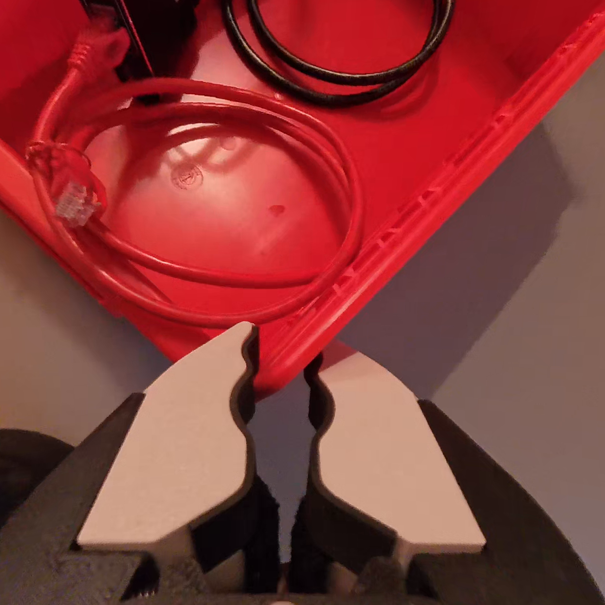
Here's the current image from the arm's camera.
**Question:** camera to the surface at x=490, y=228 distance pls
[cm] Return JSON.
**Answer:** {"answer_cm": 24.8}

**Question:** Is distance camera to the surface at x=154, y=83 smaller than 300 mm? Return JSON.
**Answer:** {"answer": true}

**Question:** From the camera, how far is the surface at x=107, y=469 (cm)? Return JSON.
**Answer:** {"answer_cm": 6.9}

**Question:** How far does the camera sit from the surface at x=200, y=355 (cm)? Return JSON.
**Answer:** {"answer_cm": 10.7}

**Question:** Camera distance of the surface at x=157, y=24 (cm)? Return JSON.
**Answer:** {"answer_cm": 19.6}

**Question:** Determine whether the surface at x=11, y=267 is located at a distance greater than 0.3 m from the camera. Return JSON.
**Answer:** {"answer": false}

